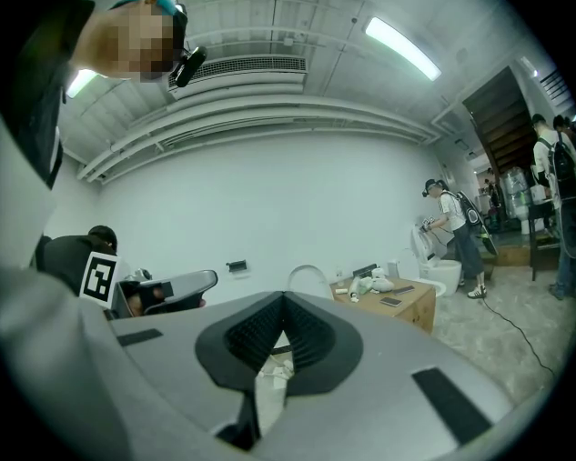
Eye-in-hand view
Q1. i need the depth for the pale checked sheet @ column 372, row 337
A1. I don't see the pale checked sheet anywhere in the frame.

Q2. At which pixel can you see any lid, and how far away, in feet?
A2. column 310, row 275, 3.6 ft

